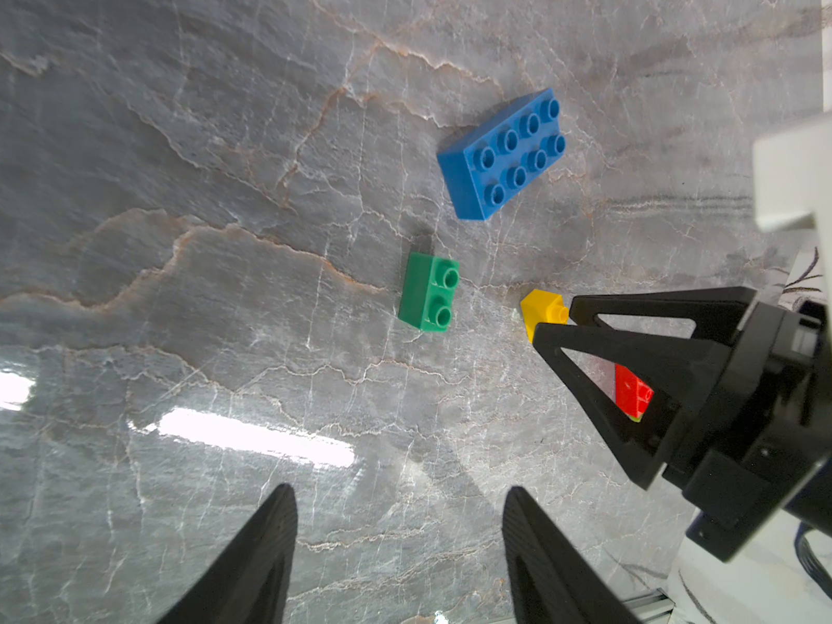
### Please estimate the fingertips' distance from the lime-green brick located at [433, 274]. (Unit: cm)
9 cm

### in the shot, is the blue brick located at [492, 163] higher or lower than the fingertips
higher

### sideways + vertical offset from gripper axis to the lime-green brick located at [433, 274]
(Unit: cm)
right: 2 cm and up: 3 cm

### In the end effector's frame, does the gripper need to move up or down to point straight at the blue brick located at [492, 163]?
up

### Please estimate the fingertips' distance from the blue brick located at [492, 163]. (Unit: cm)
13 cm

